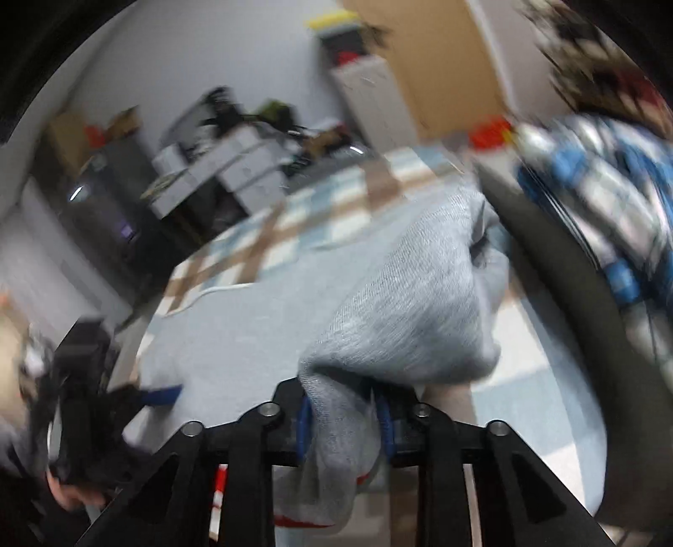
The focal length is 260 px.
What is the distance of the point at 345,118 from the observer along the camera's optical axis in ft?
4.86

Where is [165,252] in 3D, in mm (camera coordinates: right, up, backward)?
(-1320, 279, -1591)

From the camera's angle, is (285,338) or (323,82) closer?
(285,338)

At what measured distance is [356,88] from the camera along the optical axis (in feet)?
3.29

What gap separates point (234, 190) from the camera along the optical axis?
1.37 meters

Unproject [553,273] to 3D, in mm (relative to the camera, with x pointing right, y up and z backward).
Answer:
(181, 14, -171)

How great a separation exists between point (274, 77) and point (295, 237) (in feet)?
5.15

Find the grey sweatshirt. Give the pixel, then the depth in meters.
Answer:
(412, 311), 0.078 meters

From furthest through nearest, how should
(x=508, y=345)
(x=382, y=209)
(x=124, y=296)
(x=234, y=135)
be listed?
(x=124, y=296), (x=234, y=135), (x=382, y=209), (x=508, y=345)

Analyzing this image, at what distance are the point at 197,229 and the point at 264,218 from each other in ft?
4.74

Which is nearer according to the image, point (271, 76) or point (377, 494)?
point (377, 494)

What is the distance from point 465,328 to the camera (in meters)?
0.08

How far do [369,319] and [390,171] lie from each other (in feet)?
1.52

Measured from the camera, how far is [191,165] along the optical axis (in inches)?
48.15

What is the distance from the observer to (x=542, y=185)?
0.456 feet

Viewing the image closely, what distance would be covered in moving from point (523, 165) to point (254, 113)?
5.128 feet

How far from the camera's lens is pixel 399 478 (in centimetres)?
13.6

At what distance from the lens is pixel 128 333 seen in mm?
452
